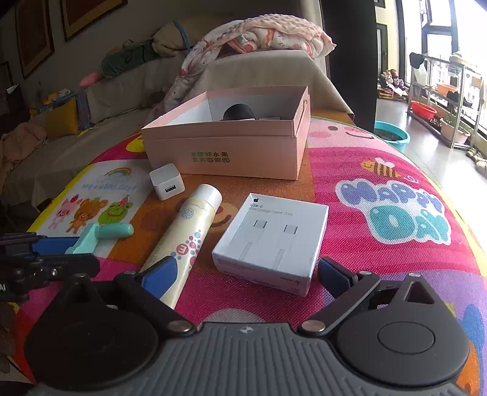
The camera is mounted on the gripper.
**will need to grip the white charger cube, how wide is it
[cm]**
3.3 cm

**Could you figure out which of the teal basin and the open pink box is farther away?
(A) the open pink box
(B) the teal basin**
B

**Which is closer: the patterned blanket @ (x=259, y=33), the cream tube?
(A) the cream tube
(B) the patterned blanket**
A

